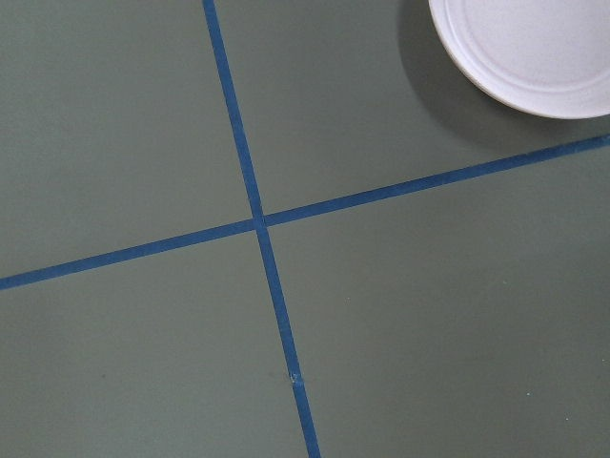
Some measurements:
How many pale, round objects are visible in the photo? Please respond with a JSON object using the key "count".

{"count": 1}

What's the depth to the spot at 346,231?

38.1 centimeters

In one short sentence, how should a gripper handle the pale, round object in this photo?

It should be grasped gently by its rim and kept level while it is lifted.

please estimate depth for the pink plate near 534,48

37.6 centimeters

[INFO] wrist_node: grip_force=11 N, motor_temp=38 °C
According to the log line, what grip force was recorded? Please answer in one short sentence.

The recorded grip force was 11 N.

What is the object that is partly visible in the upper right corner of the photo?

A pale pinkish-white plate

